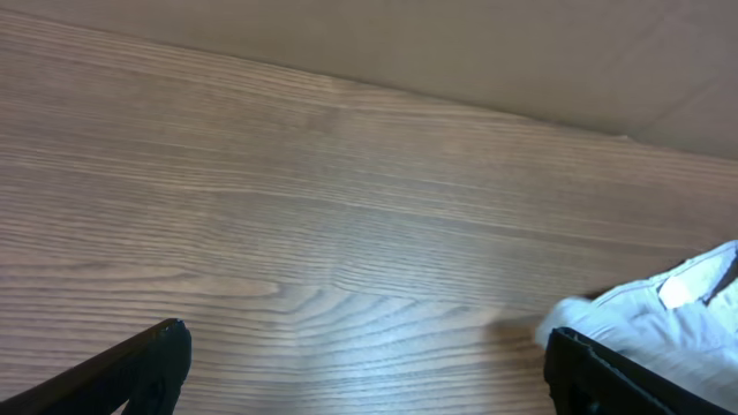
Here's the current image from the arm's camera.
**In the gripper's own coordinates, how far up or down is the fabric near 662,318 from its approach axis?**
212mm down

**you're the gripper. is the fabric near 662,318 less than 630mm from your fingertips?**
Yep

